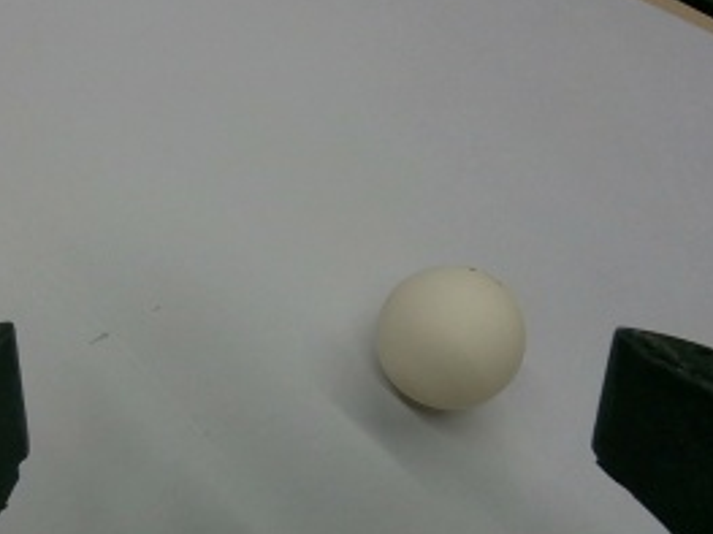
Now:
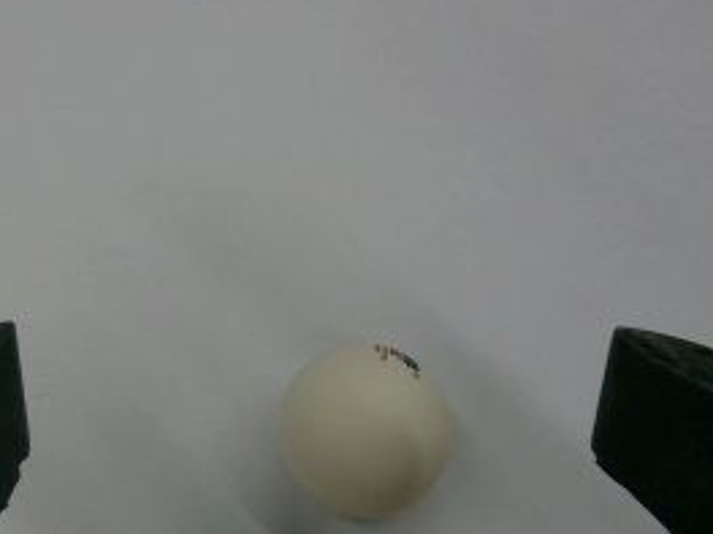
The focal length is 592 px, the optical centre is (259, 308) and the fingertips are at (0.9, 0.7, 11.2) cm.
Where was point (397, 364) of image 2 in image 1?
[482, 275]
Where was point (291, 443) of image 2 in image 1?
[389, 340]
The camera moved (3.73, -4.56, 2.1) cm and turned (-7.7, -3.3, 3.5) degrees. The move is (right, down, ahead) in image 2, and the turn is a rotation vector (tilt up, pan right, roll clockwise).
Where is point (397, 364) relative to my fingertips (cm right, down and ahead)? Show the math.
Match in image 1: (482, 275)
Lens distortion: small
Corrected for the turn = (482, 275) rotated by (7.7, 3.3, -3.5) degrees = (521, 177)
Shift in y = 177 - 364 = -187 px
Pixels from centre = 177 - 308 = -131 px
Depth = (focal length * move down - pixels from centre * move ahead) / shift = (592 * (-4.56) - (-131) * 2.1) / (-187) = (-2699.52 - (-275.1)) / (-187) = -2424.42 / (-187) = 13.0 cm
Right of the camera = (x - centre x) * depth / focal length = (397 - 259) * 13.0 / 592 = 3.0 cm
Down from the camera = (y - centre y) * depth / focal length = (364 - 308) * 13.0 / 592 = 1.2 cm
Offset = (right, down, depth) - fingertips = (3.0, 1.2, 13.0) - (0.9, 0.7, 11.2) = (2.1, 0.5, 1.8) cm
Is that point where the fingertips would close? maybe
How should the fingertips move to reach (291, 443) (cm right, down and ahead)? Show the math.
Match in image 1: (389, 340)
Lens distortion: small
Corrected for the turn = (389, 340) rotated by (7.7, 3.3, -3.5) degrees = (425, 251)
Shift in y = 251 - 443 = -192 px
Pixels from centre = 251 - 308 = -57 px
Depth = (focal length * move down - pixels from centre * move ahead) / shift = (592 * (-4.56) - (-57) * 2.1) / (-192) = (-2699.52 - (-119.7)) / (-192) = -2579.82 / (-192) = 13.4 cm
Right of the camera = (x - centre x) * depth / focal length = (291 - 259) * 13.4 / 592 = 0.7 cm
Down from the camera = (y - centre y) * depth / focal length = (443 - 308) * 13.4 / 592 = 3.1 cm
Offset = (right, down, depth) - fingertips = (0.7, 3.1, 13.4) - (0.9, 0.7, 11.2) = (-0.2, 2.4, 2.2) cm
Is that point where the fingertips would close? no
